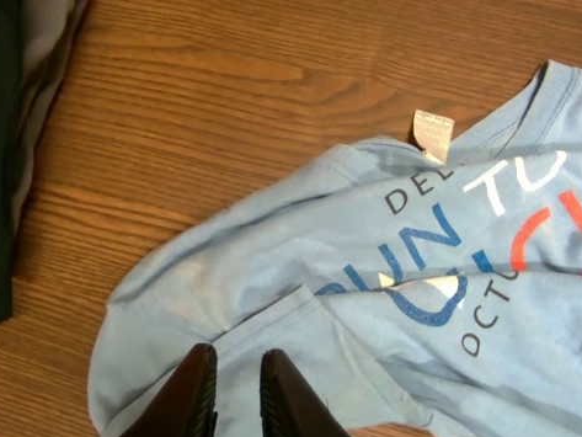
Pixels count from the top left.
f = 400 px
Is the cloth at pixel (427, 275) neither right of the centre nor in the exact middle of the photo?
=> no
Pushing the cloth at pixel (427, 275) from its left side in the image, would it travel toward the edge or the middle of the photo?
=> the edge
